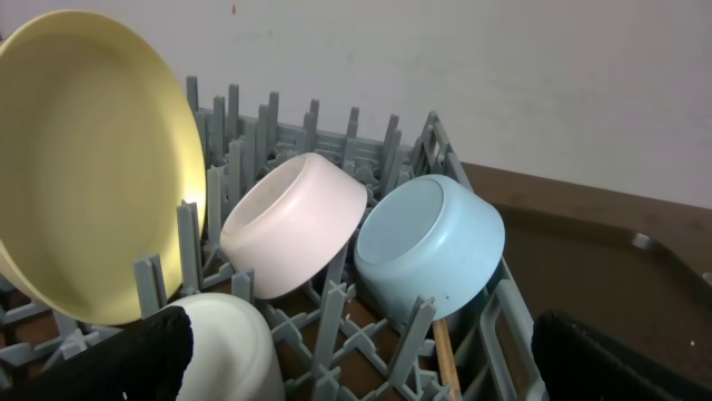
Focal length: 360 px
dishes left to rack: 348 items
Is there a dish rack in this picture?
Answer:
Yes, a grey one
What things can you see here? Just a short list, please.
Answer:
Yellow dish, pink bowl, blue bowl, white bowl, grey rack, dark tray, black gripper fingers
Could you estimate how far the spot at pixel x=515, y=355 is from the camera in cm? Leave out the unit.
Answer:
21.7
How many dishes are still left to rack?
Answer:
348 items
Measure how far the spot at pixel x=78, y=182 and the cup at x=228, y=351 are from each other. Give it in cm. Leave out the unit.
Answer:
15.4
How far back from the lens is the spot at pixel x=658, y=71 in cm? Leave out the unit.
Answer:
54.6
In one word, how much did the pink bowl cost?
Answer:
Unknown
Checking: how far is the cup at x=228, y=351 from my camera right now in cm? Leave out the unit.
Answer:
14.2
